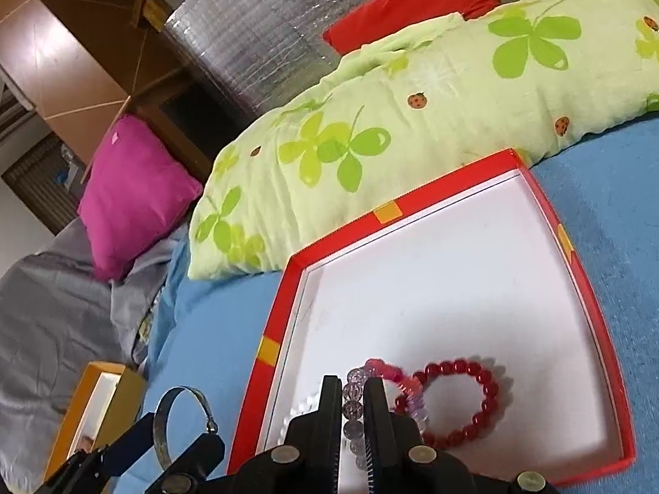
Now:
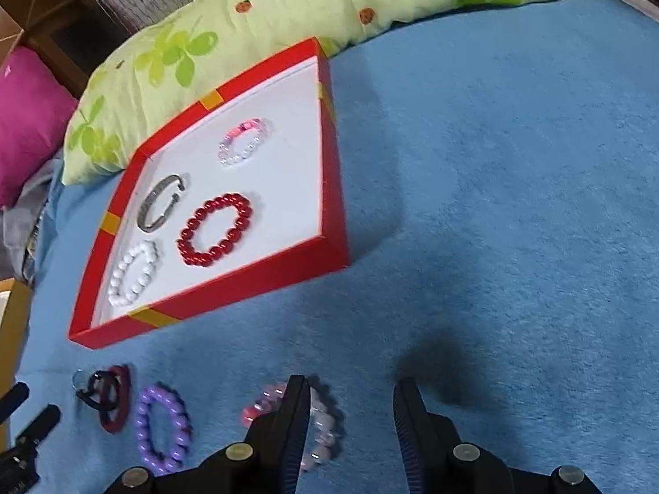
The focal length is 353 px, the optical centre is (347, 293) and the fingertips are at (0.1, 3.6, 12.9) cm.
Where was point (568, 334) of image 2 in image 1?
out of view
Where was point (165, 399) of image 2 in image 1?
out of view
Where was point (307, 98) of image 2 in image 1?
[524, 231]
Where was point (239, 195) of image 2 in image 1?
[478, 365]
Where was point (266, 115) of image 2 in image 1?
[473, 245]
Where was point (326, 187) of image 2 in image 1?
[609, 380]
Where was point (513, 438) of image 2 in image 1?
out of view
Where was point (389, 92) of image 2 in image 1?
[620, 235]
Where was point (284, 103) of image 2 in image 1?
[490, 229]
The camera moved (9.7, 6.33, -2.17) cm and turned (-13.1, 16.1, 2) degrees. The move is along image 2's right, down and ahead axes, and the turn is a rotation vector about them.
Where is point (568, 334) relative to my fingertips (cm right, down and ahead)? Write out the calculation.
In image 1: out of view, so can't triangulate
Depth by eye ~ 12.4 cm
Right of the camera ~ 9.1 cm
Down from the camera ~ 1.7 cm
From the fingertips = (right, down, depth) - fingertips = (9.1, 1.7, 12.4) - (0.1, 3.6, 12.9) = (9.0, -1.9, -0.5) cm
Between the fingers? no
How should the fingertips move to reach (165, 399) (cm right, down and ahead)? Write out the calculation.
In image 1: out of view, so can't triangulate
Depth by eye ~ 19.1 cm
Right of the camera ~ -11.3 cm
Down from the camera ~ 6.6 cm
From the fingertips = (right, down, depth) - fingertips = (-11.3, 6.6, 19.1) - (0.1, 3.6, 12.9) = (-11.4, 3.0, 6.2) cm
Between the fingers? no
